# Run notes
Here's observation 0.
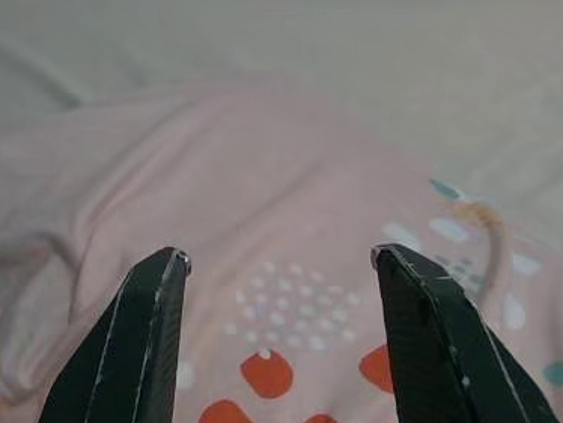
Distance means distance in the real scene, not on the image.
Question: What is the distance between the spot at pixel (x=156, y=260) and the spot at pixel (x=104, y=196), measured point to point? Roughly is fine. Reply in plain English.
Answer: Just about 27 cm.

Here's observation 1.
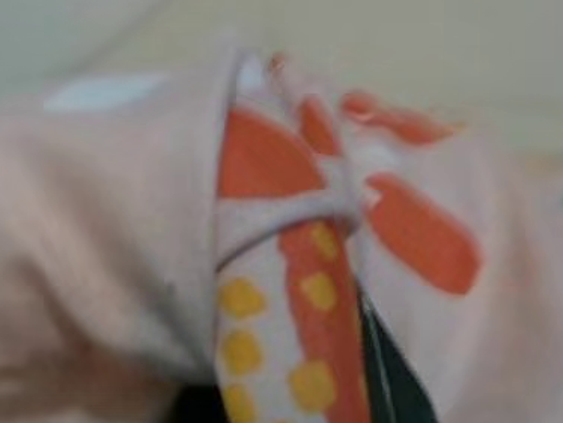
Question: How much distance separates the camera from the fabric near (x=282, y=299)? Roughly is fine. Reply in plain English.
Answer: Maybe 7 cm.

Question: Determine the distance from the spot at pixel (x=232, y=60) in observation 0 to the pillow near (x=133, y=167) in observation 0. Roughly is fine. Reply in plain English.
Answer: ~39 cm

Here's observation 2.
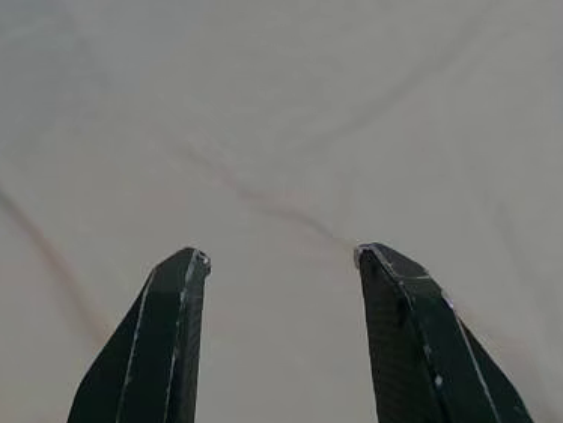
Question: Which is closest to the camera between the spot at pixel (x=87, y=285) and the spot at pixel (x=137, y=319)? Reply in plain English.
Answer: The spot at pixel (x=137, y=319).

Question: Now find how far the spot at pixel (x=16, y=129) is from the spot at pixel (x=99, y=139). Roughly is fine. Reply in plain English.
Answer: About 8 cm.

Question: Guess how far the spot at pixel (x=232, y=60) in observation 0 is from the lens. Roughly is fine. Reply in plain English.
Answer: Maybe 74 cm.

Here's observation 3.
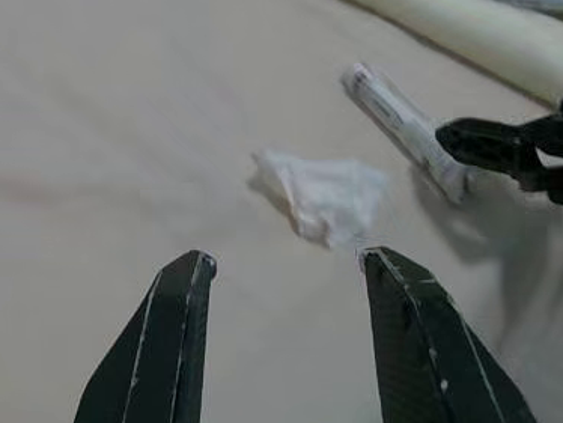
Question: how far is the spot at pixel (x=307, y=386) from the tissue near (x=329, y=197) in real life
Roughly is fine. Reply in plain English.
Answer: I get 12 cm.

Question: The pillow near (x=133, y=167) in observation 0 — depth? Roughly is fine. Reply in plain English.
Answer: Close to 38 cm.

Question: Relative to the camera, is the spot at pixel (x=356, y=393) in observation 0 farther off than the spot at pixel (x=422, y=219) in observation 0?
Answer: No

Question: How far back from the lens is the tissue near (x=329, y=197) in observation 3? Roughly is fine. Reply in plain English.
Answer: It's roughly 39 cm from the lens.

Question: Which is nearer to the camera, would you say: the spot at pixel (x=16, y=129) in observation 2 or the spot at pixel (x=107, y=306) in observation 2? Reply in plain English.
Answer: That would be the spot at pixel (x=107, y=306) in observation 2.

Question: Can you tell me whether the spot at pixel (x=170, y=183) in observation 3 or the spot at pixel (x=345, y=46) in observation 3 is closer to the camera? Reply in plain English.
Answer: The spot at pixel (x=170, y=183) in observation 3 is closest.

